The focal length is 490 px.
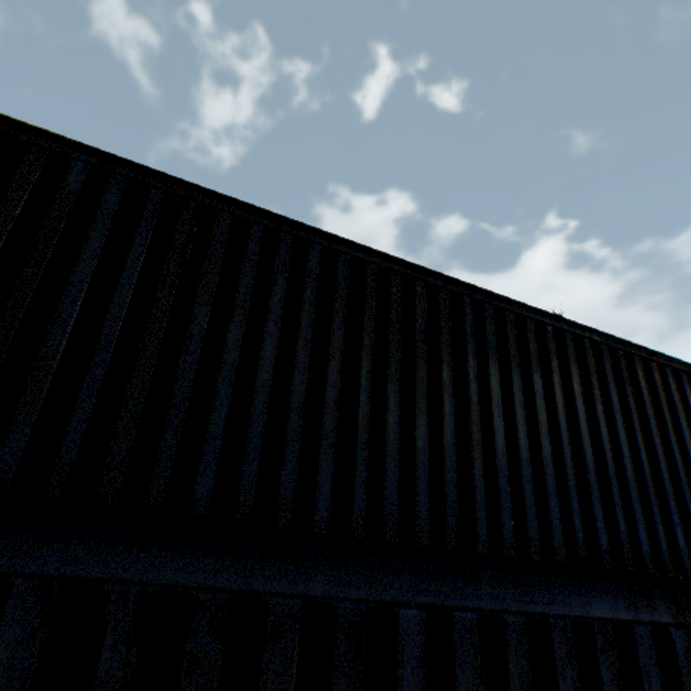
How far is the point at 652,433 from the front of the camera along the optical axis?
5.78 m

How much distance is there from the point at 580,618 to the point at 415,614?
1.01 meters

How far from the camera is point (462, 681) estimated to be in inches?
85.8

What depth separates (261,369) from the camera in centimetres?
393

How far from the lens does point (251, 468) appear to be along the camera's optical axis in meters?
3.59

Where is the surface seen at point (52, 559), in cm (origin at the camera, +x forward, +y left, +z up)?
(171, 102, -74)

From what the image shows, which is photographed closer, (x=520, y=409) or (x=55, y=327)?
(x=55, y=327)

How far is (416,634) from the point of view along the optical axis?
217 centimetres

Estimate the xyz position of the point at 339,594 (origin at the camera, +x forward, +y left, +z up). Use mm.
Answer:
(2082, 27, -1054)

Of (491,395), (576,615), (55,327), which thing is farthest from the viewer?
(491,395)

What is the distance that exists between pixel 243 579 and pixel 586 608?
1.86m

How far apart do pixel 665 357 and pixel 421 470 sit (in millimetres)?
4422

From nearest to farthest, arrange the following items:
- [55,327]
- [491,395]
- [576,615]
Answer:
[576,615] → [55,327] → [491,395]

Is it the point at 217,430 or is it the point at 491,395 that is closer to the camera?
the point at 217,430

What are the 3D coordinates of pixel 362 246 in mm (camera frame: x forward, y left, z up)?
(4927, -167, 1005)

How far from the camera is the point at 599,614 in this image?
2.62m

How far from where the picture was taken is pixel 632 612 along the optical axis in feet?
8.94

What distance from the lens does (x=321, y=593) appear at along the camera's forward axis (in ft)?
6.73

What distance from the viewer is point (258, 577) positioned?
6.47 ft

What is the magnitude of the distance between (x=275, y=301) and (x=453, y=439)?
2044mm

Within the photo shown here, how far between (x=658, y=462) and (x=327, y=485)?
417 centimetres

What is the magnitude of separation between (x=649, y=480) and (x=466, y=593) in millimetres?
4172
